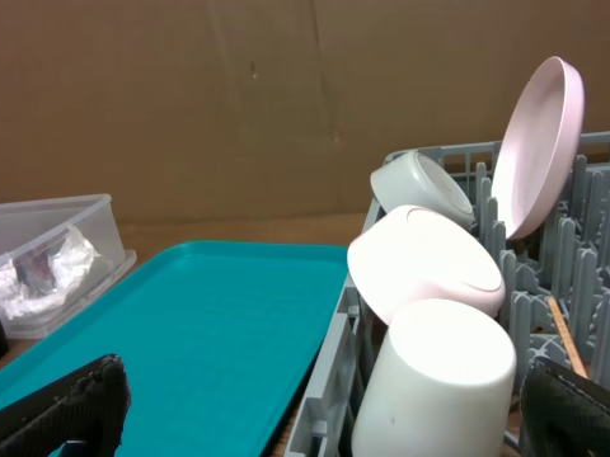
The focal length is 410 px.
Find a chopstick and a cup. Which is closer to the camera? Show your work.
Chopstick: pixel (562, 328), depth ≈ 31.9 cm
Cup: pixel (435, 406), depth ≈ 16.5 cm
Comparison: 16.5 < 31.9
Closer to the camera: cup
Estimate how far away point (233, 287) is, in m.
0.503
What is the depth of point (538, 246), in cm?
42.2
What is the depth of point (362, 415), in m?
0.199
